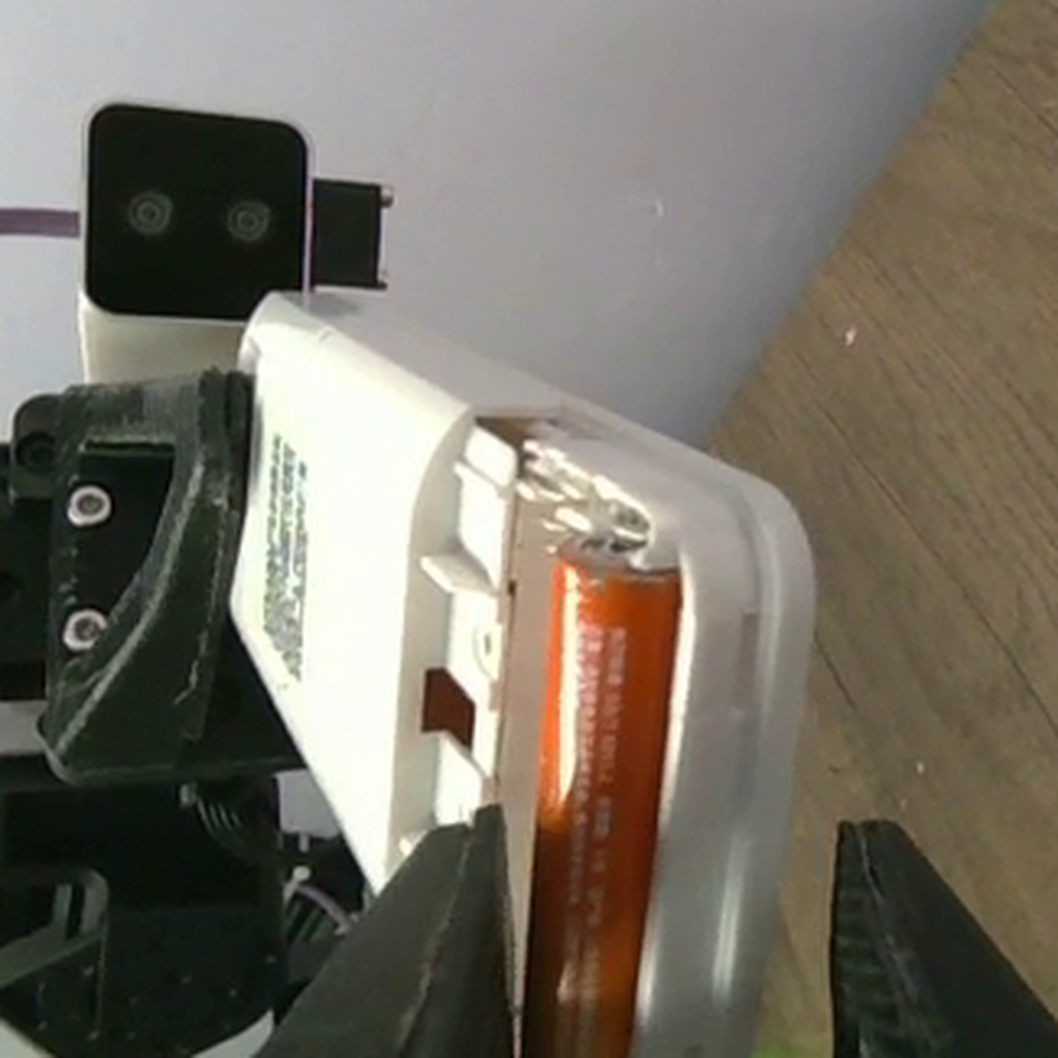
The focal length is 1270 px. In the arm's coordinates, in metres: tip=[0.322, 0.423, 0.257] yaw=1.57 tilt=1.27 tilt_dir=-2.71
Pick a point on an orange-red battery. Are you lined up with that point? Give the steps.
Orange-red battery: at (613, 610)
Spot straight below the gripper: (724, 897)
Offset right in the image ≈ 0.015 m, ignoring height (the point only appears left of the landing spot because of the viewpoint)
Offset up in the image ≈ 0.011 m
Image right, in the arm's axes = (cos(yaw), sin(yaw)) = (cos(1.57), sin(1.57)) = (0.001, 1.000)
Image up, in the arm's axes = (-sin(yaw), cos(yaw)) = (-1.000, 0.001)
Move = offset right · image right + offset up · image up = 0.015 · (0.001, 1.000) + 0.011 · (-1.000, 0.001) = (-0.011, 0.015) m
New position = tip + move = (0.322, 0.423) + (-0.011, 0.015) = (0.311, 0.438) m
Distance to move = √((-0.011)² + 0.015²) = 0.019 m
Lined up (within 0.02 m)? 0.019 < 0.02, so yes
